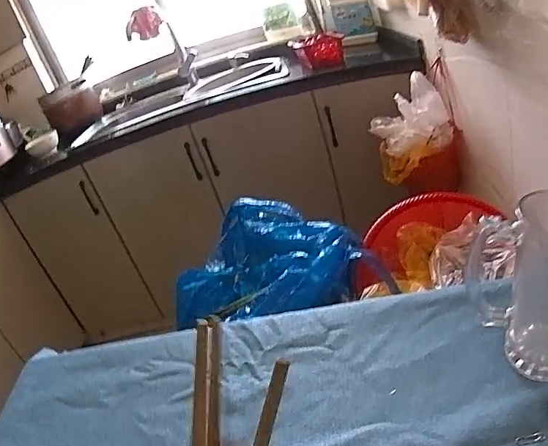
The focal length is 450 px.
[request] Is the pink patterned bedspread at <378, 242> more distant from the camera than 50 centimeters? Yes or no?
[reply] pink patterned bedspread not found
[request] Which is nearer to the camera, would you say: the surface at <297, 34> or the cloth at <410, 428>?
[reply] cloth at <410, 428>
